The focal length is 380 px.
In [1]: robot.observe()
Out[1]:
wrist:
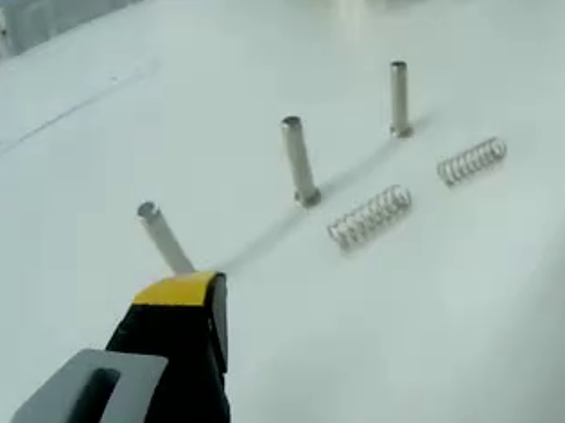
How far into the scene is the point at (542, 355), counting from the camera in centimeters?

13.6 cm

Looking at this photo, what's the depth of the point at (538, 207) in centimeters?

19.5 cm

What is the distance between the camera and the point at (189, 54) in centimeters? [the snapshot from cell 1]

49.7 cm

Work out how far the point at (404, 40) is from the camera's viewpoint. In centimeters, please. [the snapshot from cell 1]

41.4 cm

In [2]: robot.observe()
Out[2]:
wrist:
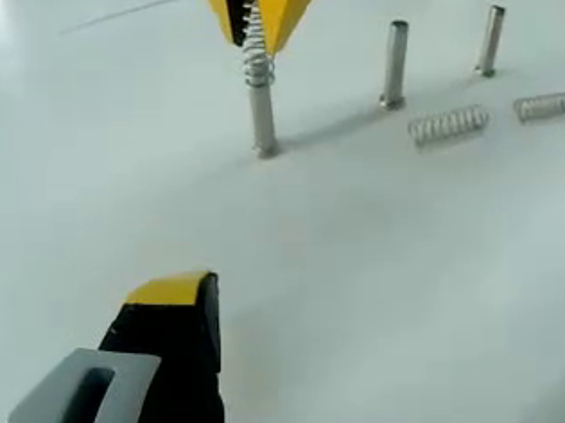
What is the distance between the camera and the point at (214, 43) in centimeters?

33.3 cm

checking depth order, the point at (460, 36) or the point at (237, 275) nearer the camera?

the point at (237, 275)

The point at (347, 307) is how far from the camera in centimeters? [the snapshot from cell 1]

18.7 cm

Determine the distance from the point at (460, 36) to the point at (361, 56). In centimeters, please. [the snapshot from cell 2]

11.4 cm

